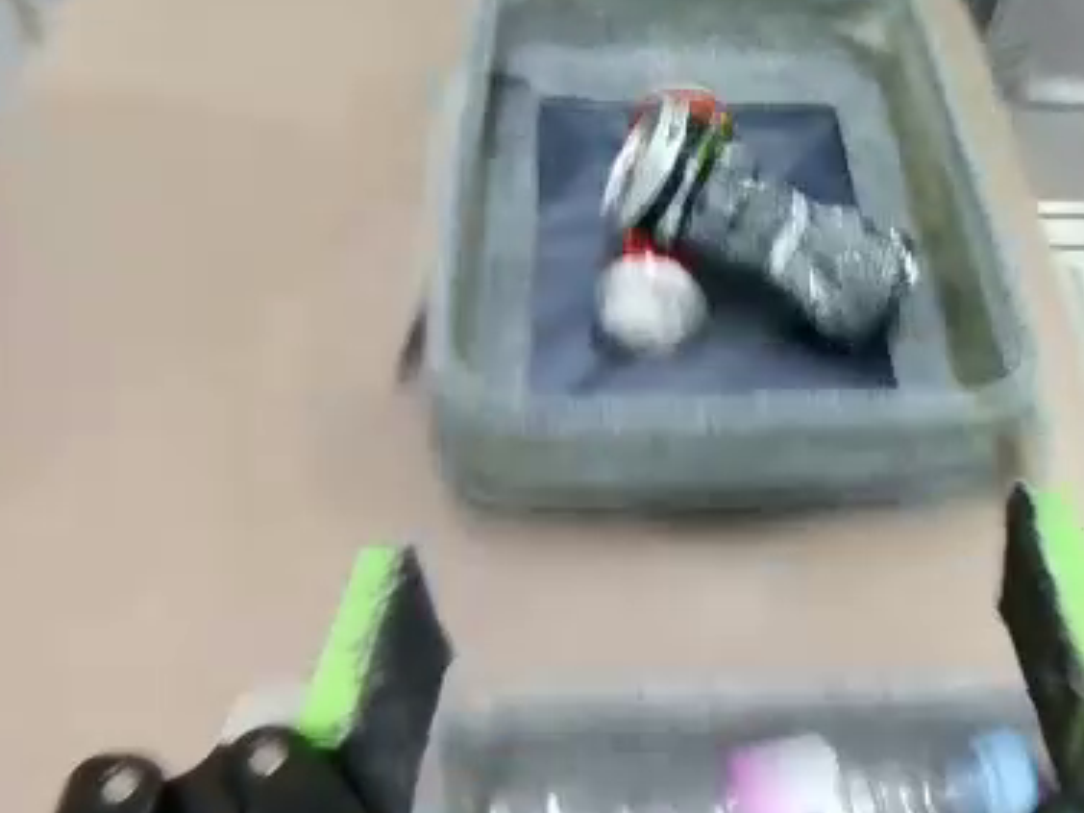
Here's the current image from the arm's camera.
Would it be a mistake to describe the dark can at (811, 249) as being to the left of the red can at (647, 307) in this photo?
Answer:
Yes.
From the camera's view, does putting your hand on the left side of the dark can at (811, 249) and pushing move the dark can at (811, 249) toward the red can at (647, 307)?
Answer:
No.
